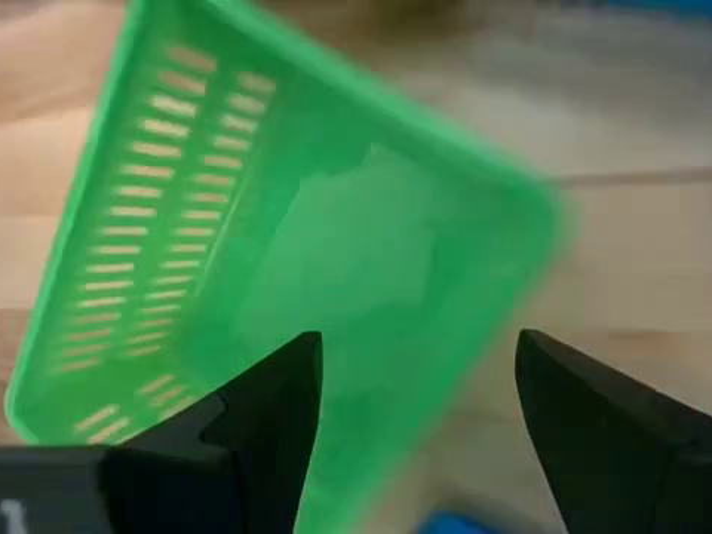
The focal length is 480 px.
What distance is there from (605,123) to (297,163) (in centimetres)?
9.6

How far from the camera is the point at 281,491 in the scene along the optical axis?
7.4cm

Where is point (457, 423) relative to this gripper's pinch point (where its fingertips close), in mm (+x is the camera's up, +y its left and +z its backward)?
(-33, -19, -49)

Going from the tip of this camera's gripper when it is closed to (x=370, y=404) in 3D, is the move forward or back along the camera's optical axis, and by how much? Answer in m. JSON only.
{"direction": "forward", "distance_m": 0.060}

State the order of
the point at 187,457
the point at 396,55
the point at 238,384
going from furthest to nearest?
the point at 396,55 → the point at 238,384 → the point at 187,457

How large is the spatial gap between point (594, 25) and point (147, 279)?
16.6 cm

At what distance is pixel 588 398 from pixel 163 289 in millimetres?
159

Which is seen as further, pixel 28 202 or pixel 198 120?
pixel 28 202

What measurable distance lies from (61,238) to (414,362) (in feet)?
0.385

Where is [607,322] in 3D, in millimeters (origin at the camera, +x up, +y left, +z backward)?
(-16, -72, -134)

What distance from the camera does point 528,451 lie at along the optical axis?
14.9cm

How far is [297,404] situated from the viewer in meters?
0.080

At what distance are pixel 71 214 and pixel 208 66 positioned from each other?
60 millimetres

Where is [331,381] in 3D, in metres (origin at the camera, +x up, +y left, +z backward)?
(-0.042, 0.009, -0.174)

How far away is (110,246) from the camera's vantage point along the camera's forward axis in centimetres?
16.0

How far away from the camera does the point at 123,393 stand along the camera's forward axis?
192mm

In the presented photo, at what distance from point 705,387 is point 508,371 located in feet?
0.174

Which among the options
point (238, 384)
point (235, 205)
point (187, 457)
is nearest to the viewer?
point (187, 457)

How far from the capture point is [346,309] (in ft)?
0.547

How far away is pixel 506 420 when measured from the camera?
0.151 meters

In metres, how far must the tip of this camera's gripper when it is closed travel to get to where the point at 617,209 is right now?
0.070

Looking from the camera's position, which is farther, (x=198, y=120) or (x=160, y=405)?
(x=160, y=405)

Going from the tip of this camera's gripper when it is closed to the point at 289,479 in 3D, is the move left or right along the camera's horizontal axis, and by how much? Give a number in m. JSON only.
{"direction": "left", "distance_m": 0.026}

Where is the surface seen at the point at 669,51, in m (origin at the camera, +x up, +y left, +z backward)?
(0.055, -0.080, -0.118)

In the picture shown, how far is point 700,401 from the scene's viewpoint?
5.03 inches

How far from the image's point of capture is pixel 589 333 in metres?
0.137
